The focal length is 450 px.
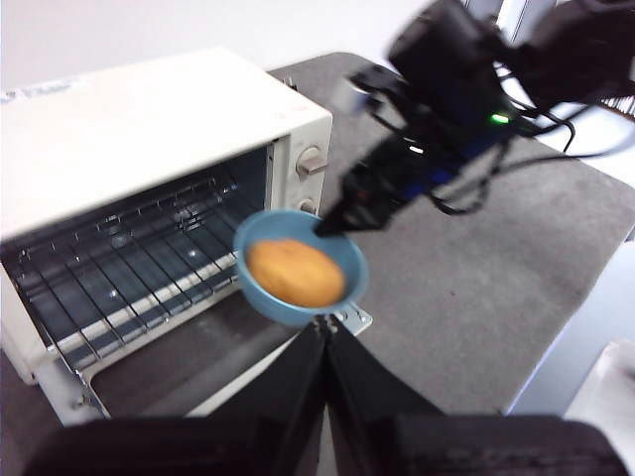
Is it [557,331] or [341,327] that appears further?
[557,331]

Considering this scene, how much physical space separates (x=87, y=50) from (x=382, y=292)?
60.2cm

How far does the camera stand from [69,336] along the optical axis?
1.396ft

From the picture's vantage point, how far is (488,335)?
56.1 centimetres

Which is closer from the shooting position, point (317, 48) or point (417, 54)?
point (417, 54)

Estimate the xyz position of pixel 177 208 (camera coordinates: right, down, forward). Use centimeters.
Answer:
(-19.0, -3.8, 57.9)

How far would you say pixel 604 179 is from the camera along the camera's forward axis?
0.863 metres

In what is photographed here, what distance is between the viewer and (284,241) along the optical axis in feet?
1.488

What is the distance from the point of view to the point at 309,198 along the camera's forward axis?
21.98 inches

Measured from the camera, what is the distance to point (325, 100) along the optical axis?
976 mm

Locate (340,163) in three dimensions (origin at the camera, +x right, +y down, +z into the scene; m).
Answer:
(0.028, -0.135, 0.802)

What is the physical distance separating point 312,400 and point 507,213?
2.379ft

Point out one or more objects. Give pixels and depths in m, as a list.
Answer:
- bowl (289,312): 0.374 m

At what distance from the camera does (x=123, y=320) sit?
459 millimetres

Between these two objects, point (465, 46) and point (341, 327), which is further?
point (465, 46)

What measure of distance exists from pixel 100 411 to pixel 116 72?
13.94 inches

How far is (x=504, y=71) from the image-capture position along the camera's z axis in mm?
336

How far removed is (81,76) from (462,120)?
0.399 m
